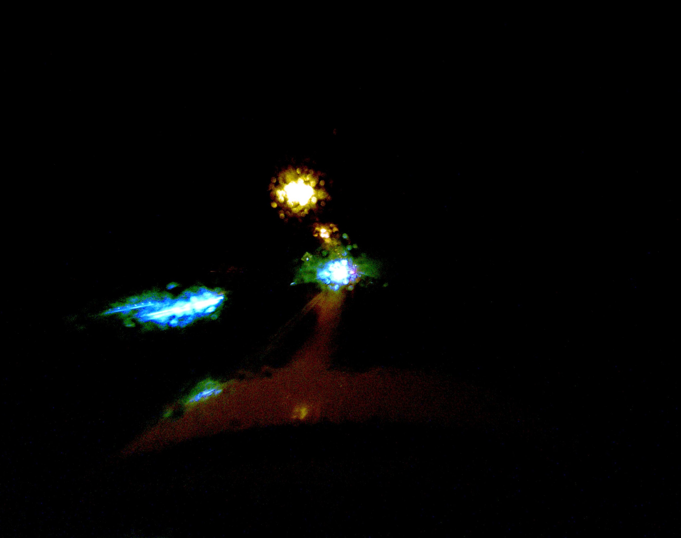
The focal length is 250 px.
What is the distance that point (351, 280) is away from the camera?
3733 centimetres

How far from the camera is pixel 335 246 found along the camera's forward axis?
38544 millimetres

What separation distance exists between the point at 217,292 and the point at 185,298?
64cm

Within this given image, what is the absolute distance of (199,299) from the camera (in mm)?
5649

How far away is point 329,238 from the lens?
27614 millimetres

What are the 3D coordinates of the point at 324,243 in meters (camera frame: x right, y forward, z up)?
(-3.06, 36.57, 3.43)

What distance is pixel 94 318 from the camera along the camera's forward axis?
6728 millimetres

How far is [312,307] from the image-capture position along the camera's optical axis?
10.1 m

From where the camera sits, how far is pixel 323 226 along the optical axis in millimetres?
21045

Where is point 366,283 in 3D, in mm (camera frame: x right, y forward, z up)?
(2212, 26087, -1583)

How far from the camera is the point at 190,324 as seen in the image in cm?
553

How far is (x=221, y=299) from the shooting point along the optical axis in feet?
19.4

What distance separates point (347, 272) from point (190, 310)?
32048 mm

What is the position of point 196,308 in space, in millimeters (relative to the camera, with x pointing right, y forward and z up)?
(-3253, 5562, -876)
